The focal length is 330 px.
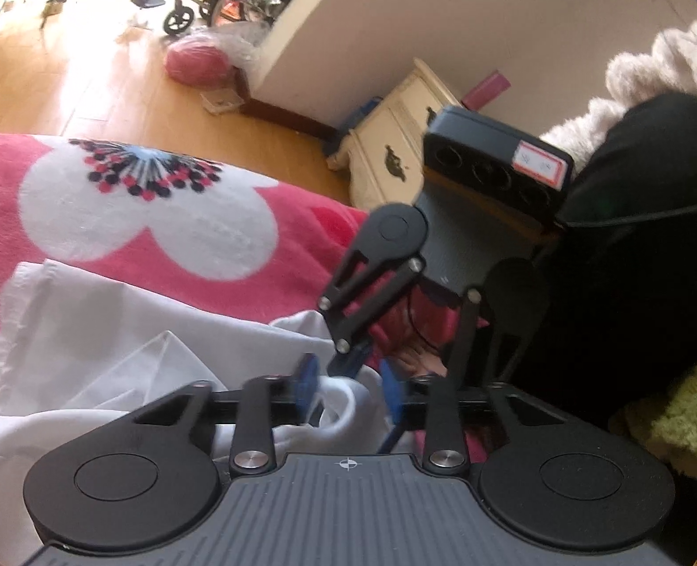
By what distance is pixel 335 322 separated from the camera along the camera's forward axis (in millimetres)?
203

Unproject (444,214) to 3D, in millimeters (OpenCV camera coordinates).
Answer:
(63, -44, 204)

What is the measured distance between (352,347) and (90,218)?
0.614 feet

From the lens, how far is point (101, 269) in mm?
152

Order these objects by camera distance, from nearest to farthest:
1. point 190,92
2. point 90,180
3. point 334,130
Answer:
point 90,180 < point 190,92 < point 334,130

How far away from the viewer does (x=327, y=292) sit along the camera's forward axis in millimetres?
206

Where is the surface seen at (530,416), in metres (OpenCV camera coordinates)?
(0.050, 0.037, 0.075)

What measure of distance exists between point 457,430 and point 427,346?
26.7cm

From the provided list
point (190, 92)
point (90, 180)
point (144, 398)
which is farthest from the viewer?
point (190, 92)

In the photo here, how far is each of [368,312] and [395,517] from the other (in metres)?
0.152

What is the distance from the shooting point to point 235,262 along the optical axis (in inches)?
8.81

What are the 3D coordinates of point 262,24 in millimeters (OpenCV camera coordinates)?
(-351, -1041, 985)

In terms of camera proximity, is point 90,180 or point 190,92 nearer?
point 90,180

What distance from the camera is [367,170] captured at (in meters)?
1.077

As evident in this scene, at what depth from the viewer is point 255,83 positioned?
1.027m

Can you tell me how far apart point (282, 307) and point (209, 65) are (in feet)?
3.855

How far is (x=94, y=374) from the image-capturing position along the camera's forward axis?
0.117 metres

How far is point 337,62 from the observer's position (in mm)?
966

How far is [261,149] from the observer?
1055 mm

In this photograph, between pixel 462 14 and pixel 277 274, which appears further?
pixel 462 14

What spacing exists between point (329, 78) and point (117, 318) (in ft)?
3.860

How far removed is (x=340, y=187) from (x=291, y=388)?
119.2 centimetres

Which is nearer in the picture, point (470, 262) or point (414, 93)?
point (470, 262)
